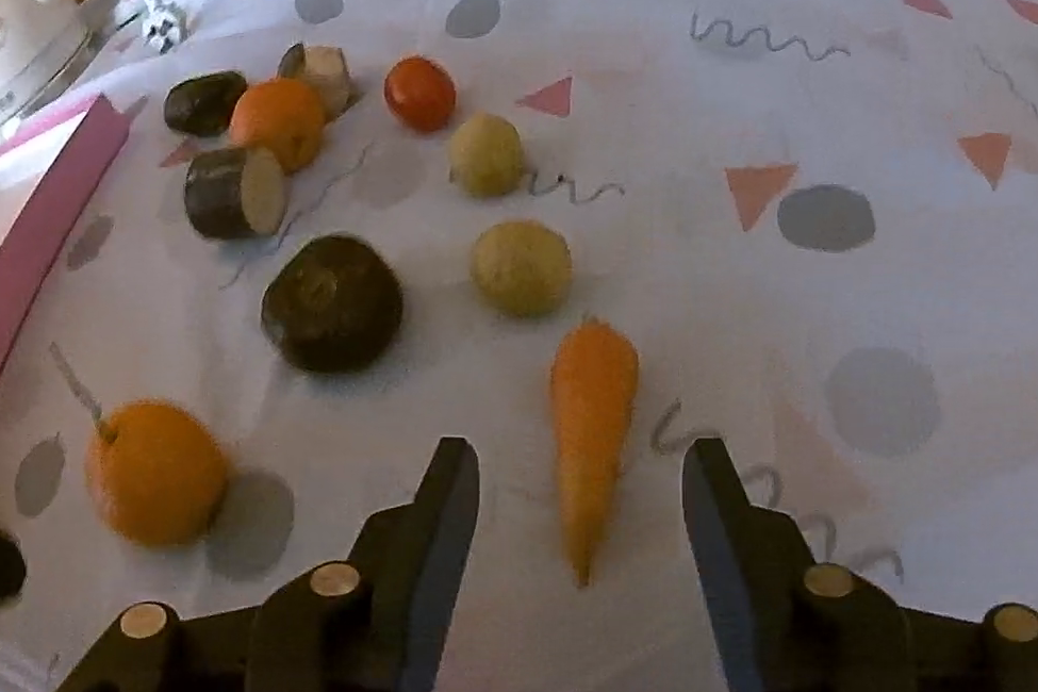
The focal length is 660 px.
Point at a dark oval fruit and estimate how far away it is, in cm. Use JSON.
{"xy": [204, 100], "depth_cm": 26.4}
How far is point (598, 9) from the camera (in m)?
0.285
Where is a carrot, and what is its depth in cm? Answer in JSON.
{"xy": [589, 425], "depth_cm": 14.3}
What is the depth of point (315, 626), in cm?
6.6
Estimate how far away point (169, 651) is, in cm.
5.8
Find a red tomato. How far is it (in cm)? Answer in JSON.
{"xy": [422, 93], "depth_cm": 23.8}
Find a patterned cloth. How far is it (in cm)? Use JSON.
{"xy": [967, 198], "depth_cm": 18.0}
